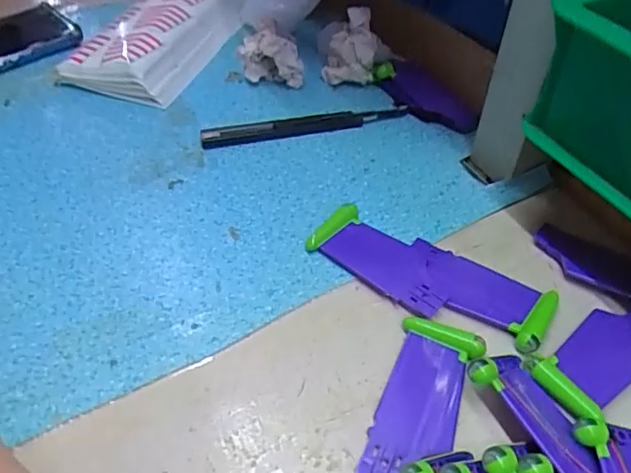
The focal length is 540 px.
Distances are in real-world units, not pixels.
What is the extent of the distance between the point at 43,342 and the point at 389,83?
316mm

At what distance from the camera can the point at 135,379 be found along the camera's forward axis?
0.903 feet

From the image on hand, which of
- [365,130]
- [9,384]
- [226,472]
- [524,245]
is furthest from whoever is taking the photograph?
[365,130]

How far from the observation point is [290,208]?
360 mm

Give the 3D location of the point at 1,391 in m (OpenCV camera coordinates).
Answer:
(-0.154, 0.076, 0.270)

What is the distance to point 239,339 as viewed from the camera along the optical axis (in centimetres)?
29.1

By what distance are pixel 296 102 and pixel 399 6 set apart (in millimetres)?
110

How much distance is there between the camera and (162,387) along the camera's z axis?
10.77 inches

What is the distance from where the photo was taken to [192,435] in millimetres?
257

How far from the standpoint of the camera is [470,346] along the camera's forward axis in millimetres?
277

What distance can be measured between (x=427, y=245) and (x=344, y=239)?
52 mm

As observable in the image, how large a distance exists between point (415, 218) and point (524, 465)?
0.171 metres

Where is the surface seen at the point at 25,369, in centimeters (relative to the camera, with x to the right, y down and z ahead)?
(-14.7, 6.8, 27.8)

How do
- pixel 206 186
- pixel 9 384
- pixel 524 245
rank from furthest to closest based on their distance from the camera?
pixel 206 186
pixel 524 245
pixel 9 384

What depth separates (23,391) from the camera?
0.886 feet

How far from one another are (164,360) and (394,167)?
0.671ft

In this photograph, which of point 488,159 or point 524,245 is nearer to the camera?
point 524,245

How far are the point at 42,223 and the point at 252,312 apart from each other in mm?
154

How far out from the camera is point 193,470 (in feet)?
0.806

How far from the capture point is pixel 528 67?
0.343 meters

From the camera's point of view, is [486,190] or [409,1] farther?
[409,1]

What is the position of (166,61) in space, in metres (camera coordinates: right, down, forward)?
(-0.123, -0.146, 0.451)

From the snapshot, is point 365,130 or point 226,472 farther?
point 365,130
